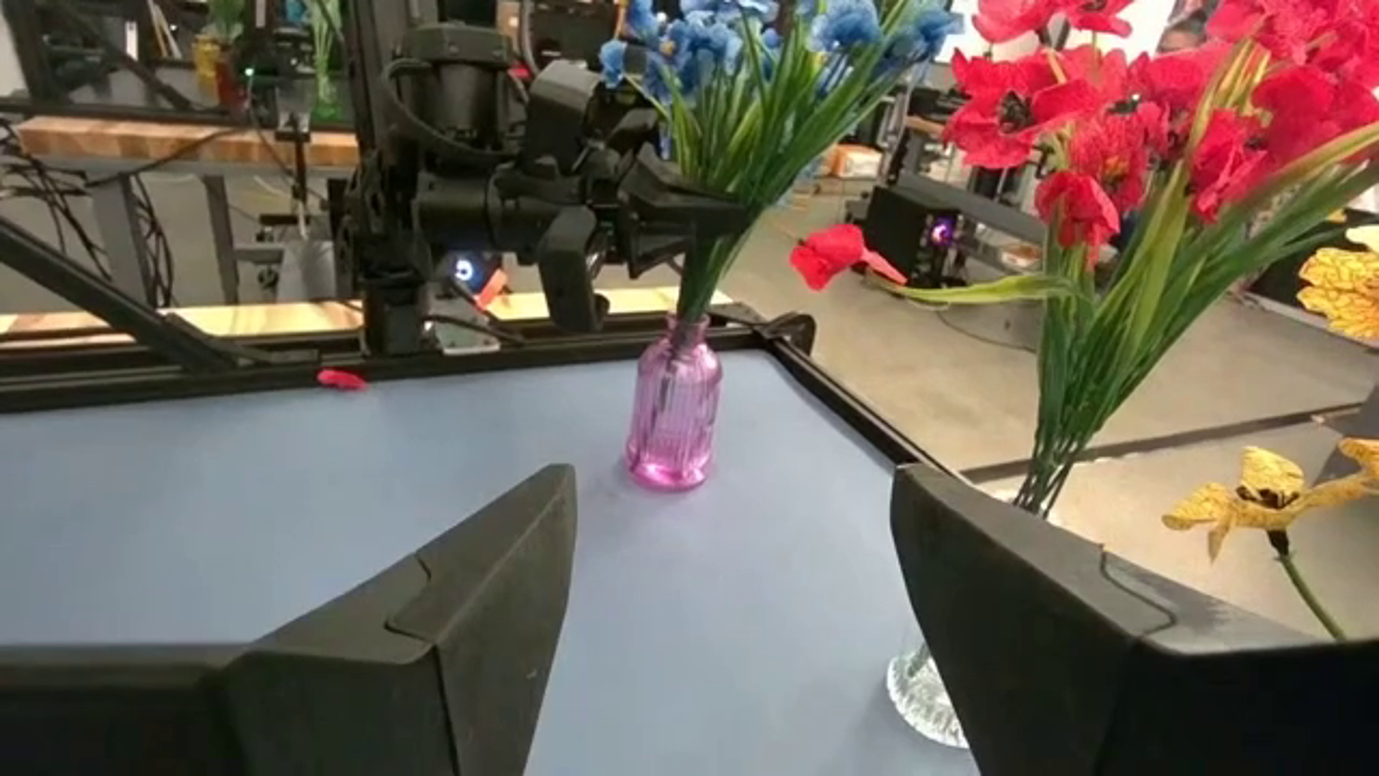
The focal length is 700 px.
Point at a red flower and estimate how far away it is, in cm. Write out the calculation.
Pixel: (1069, 197)
Edges: (1051, 175), (1103, 244)
Size in pixels = √((1103 - 1051)² + (244 - 175)²) = 86 px
True size ≈ 2.5 cm
Distance = focal length × true size / size in pixels = 700 × 2.5 / 86 = 20.3 cm
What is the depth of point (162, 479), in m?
0.461
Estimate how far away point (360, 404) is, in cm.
57.6
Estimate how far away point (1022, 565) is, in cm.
7.5
